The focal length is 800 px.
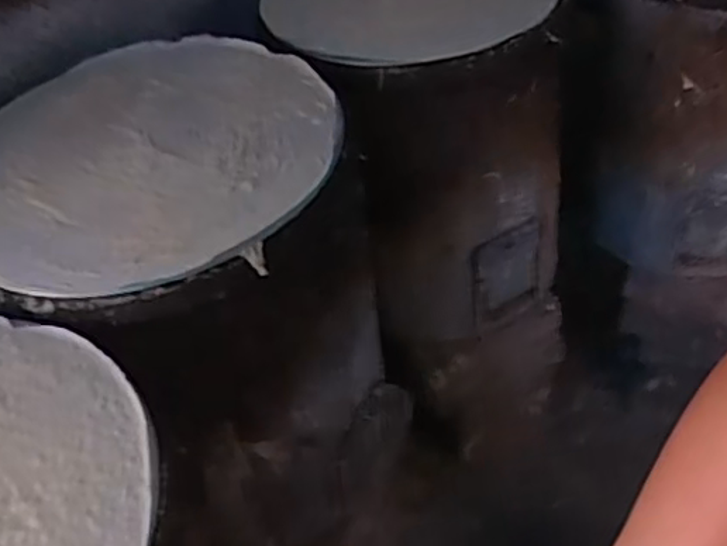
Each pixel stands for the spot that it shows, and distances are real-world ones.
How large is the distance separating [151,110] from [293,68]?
6.20 inches

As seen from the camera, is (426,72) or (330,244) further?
(426,72)

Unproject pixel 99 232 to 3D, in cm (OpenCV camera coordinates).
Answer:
(-22.7, -3.5, 70.6)

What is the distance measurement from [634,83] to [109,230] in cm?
75.0

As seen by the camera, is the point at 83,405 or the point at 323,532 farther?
the point at 323,532

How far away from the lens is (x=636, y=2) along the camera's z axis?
3.278 feet

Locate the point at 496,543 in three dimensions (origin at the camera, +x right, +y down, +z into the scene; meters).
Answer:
(0.234, 0.474, 1.411)

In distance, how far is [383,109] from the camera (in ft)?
2.893

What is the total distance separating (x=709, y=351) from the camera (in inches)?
52.45

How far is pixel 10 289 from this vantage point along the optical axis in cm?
68.1

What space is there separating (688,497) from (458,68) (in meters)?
0.604

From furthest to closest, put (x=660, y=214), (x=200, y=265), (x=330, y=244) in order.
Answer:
(x=660, y=214) > (x=330, y=244) > (x=200, y=265)

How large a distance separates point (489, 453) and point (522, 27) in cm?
82.5

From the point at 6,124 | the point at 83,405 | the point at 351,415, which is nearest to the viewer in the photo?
the point at 83,405

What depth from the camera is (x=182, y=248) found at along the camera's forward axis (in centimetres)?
67.7

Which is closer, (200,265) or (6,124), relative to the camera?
(200,265)

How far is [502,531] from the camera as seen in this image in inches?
56.01

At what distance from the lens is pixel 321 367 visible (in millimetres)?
853

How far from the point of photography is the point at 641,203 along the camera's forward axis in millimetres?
1217

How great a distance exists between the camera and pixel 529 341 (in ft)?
4.188

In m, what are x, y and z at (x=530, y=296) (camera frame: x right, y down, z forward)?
(0.258, 0.036, 1.224)

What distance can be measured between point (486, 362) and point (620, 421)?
1.269ft

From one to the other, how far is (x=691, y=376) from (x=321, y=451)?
0.790 meters
